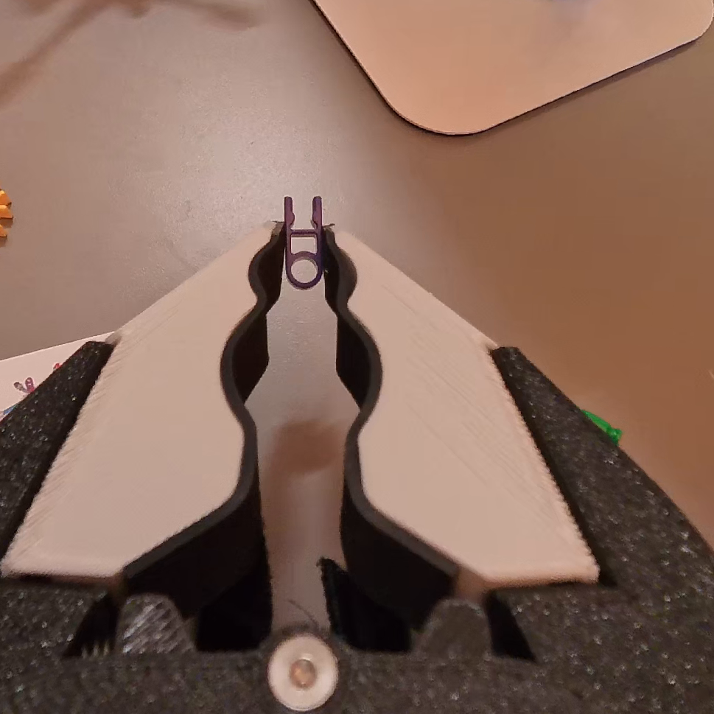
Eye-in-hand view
What distance separates pixel (349,155) from the camera?
[A] 0.23 m
[B] 0.15 m
Answer: A
What distance separates pixel (645,397) from the camera?
[A] 0.21 m
[B] 0.40 m
[C] 0.11 m
[D] 0.06 m
Answer: A
From where the camera is, is pixel (66,157) the more distant one compared to pixel (216,632)?
[A] Yes
[B] No
Answer: A
How far back from the lens is pixel (704,578)?
[A] 0.12 m
[B] 0.04 m
[C] 0.07 m
[D] 0.02 m
Answer: C
